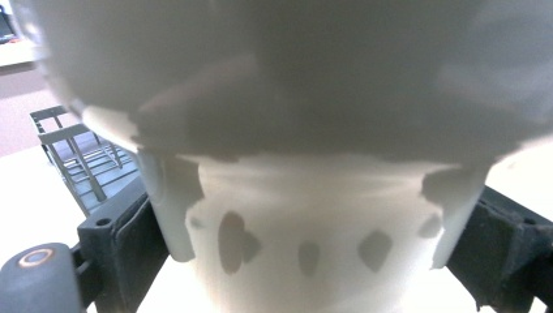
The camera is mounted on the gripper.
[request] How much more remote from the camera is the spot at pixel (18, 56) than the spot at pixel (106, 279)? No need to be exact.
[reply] Approximately 108 centimetres.
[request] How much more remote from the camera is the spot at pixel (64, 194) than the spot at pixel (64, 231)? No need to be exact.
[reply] Approximately 6 centimetres.
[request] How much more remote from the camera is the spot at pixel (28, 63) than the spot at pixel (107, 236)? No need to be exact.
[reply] Approximately 112 centimetres.
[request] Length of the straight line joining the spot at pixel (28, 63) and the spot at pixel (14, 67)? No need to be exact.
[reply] Approximately 5 centimetres.
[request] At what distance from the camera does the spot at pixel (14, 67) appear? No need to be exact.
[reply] Approximately 116 centimetres.
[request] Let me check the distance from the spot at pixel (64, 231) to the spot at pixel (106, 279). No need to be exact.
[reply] Approximately 28 centimetres.
